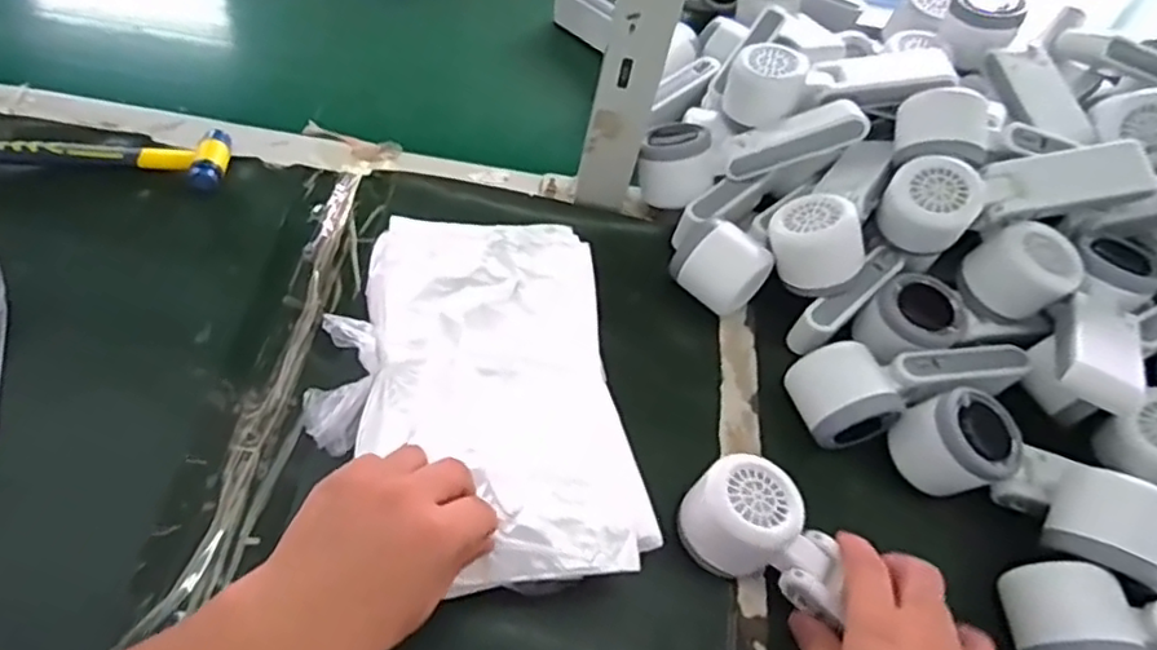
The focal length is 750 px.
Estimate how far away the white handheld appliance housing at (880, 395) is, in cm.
51.6
